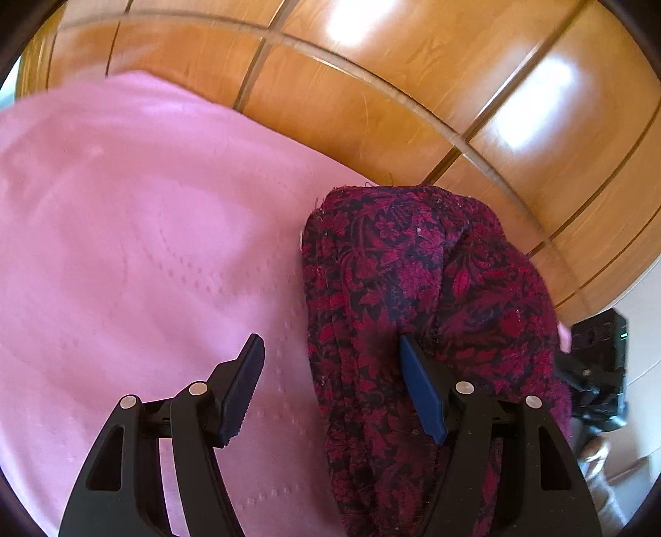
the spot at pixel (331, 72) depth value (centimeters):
31.7
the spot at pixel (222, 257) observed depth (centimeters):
17.3
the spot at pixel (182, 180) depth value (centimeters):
19.6
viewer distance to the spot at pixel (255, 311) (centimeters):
16.3
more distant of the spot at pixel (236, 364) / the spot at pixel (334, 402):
spot at pixel (334, 402)
